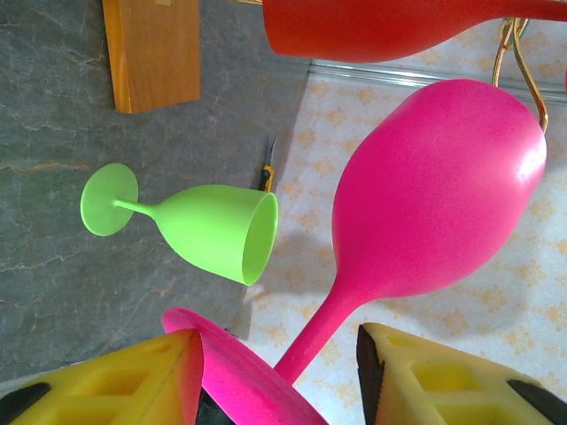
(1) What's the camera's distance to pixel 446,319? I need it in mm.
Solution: It's 760 millimeters away.
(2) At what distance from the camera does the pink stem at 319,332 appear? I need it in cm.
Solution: 11.6 centimeters, roughly.
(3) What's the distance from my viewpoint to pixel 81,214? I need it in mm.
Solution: Around 321 millimeters.
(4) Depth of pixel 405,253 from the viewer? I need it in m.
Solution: Approximately 0.132 meters.
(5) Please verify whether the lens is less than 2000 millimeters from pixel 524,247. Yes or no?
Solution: Yes
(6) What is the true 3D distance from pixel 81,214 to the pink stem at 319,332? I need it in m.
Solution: About 0.287 meters apart.
